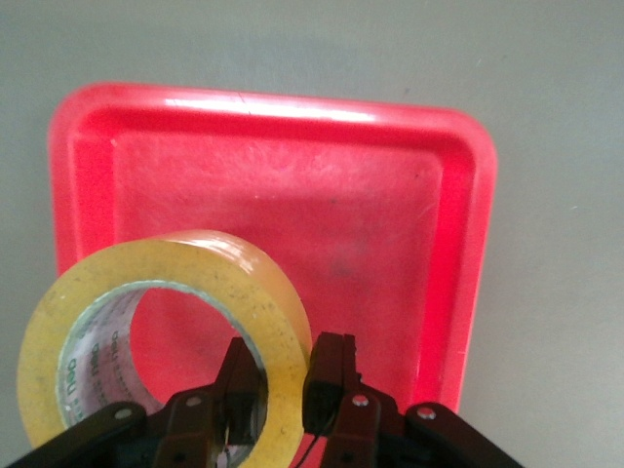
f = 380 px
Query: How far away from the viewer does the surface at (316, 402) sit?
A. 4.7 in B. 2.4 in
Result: A
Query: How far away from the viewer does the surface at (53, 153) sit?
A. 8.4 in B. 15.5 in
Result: A
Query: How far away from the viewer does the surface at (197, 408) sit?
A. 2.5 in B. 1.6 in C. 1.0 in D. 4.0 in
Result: D
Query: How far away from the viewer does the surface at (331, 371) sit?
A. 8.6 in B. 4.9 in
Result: B
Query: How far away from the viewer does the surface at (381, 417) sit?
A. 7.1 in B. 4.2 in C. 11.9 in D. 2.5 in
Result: B
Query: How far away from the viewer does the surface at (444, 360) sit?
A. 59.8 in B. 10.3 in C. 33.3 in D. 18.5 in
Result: B
